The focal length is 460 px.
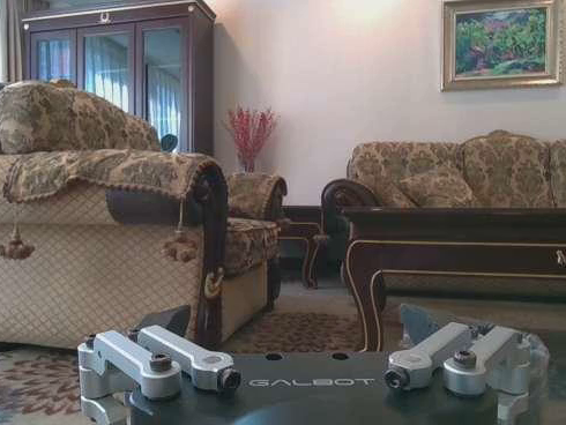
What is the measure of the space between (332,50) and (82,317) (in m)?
2.84

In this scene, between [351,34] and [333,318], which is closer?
[333,318]

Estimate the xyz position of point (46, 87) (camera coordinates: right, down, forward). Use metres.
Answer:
(-0.812, -0.431, 1.541)

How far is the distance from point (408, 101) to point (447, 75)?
32.7cm

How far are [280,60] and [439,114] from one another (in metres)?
1.30

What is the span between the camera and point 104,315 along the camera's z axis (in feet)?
4.61

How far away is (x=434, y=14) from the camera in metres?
3.38

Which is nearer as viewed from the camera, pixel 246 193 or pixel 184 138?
pixel 246 193

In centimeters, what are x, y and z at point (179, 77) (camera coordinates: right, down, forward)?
(-78.2, -101.8, 342.5)

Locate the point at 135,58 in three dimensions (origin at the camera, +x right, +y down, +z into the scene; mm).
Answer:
(-1123, -1177, 3438)

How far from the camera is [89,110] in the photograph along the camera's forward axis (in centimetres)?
178.3

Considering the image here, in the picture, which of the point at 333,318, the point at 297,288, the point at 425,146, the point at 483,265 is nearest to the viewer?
the point at 483,265

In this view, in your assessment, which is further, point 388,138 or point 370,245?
point 388,138

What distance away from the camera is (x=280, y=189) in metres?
2.25

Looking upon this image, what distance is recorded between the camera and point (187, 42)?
3354 millimetres

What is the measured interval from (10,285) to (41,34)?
292.7 centimetres

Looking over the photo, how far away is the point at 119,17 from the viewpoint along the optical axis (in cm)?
345.0

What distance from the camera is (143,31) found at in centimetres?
344.4

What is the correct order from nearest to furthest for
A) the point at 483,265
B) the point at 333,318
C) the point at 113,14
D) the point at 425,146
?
the point at 483,265 < the point at 333,318 < the point at 425,146 < the point at 113,14

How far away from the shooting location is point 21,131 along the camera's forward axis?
1465mm

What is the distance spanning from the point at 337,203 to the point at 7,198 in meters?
1.72

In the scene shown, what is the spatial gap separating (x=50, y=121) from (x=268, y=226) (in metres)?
0.89

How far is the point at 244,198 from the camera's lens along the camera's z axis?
2.10m
